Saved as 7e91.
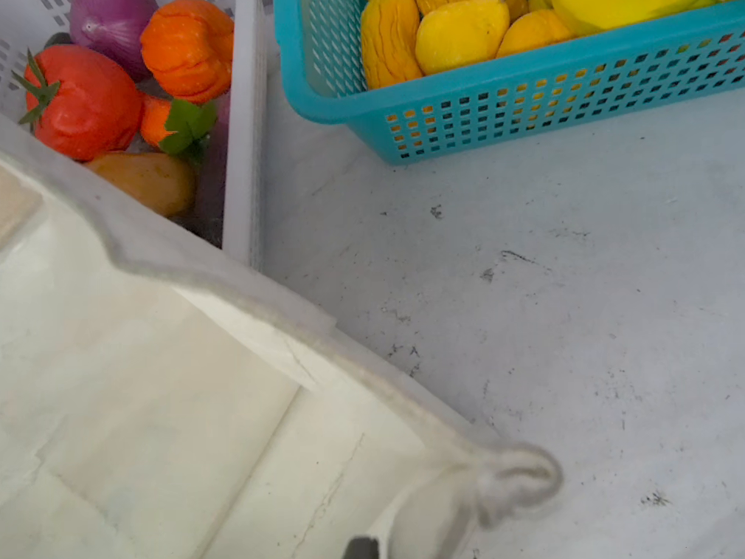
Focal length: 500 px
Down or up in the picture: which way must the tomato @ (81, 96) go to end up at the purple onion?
up
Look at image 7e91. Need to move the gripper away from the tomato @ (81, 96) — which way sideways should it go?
right
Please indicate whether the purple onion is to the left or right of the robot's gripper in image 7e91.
left
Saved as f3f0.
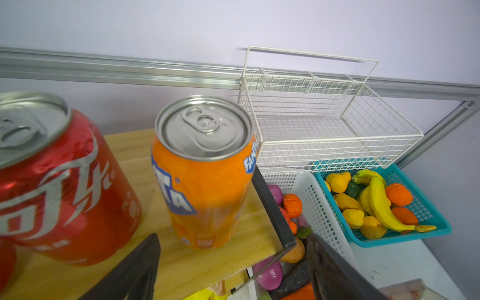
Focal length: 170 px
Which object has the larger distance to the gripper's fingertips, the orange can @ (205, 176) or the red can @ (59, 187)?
red can
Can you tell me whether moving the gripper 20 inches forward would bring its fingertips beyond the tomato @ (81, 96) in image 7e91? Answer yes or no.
Yes.
